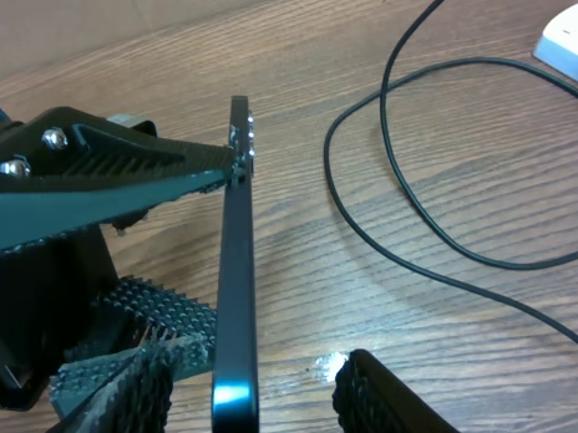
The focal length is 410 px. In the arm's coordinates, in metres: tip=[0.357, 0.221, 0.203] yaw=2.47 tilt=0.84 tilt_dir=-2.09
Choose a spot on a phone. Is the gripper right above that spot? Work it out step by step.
Phone: at (232, 286)
Spot straight below the gripper: (263, 370)
Offset right in the image ≈ -0.004 m
Offset up in the image ≈ 0.016 m
Image right, in the arm's axes = (cos(yaw), sin(yaw)) = (cos(2.47), sin(2.47)) = (-0.783, 0.622)
Image up, in the arm's axes = (-sin(yaw), cos(yaw)) = (-0.622, -0.783)
Move = offset right × image right + offset up × image up = -0.004 × (-0.783, 0.622) + 0.016 × (-0.622, -0.783) = (-0.007, -0.015) m
Target = tip + move = (0.357, 0.221) + (-0.007, -0.015) = (0.350, 0.206) m
Length of the move = √((-0.007)² + (-0.015)²) = 0.017 m
Lined up (within 0.02 m)? 0.017 < 0.02, so yes
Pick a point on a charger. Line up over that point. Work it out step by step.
Charger: at (543, 264)
Spot straight below the gripper: (263, 370)
Offset right in the image ≈ 0.168 m
Offset up in the image ≈ 0.083 m
Image right, in the arm's axes = (cos(yaw), sin(yaw)) = (cos(2.47), sin(2.47)) = (-0.783, 0.622)
Image up, in the arm's axes = (-sin(yaw), cos(yaw)) = (-0.622, -0.783)
Move = offset right × image right + offset up × image up = 0.168 × (-0.783, 0.622) + 0.083 × (-0.622, -0.783) = (-0.183, 0.040) m
Target = tip + move = (0.357, 0.221) + (-0.183, 0.040) = (0.174, 0.261) m
Length of the move = √((-0.183)² + 0.040²) = 0.187 m
Lined up before the move (within 0.02 m)? 0.187 ≥ 0.02, so no
